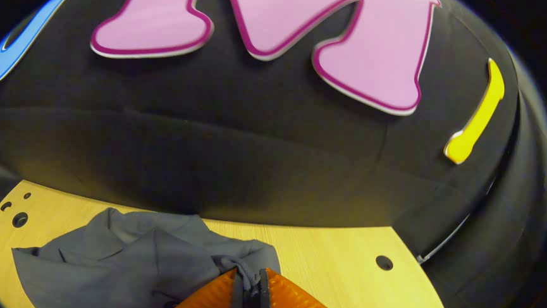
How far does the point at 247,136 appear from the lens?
0.224 m

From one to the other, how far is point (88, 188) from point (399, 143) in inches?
20.90

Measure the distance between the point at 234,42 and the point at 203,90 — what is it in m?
0.061

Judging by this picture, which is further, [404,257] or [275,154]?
[404,257]

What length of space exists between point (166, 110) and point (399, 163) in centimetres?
34.3

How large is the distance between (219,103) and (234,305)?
0.191 meters

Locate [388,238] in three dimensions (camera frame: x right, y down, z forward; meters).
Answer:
(0.333, 0.252, 0.457)

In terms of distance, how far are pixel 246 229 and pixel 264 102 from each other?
28.2 centimetres

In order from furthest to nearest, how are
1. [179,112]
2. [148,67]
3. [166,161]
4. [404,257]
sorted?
[404,257], [166,161], [179,112], [148,67]

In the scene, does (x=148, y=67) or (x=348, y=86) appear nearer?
(x=148, y=67)

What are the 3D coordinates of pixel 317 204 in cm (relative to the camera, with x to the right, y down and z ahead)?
(7.9, 9.9, 34.0)

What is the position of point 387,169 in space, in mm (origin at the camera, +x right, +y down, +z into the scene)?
(190, 23, 298)

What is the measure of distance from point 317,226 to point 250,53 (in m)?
0.402

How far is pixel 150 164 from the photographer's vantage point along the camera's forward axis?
0.748 ft

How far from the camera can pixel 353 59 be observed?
0.586ft

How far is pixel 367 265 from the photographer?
34.9 centimetres

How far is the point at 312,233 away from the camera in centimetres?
40.6

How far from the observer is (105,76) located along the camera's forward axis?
0.463 ft

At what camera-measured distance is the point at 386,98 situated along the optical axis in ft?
0.691

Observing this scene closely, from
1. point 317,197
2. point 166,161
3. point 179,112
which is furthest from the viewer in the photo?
point 317,197

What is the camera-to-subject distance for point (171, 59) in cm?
15.2

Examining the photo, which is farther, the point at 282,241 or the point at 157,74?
the point at 282,241

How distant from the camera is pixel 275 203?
32.3 centimetres
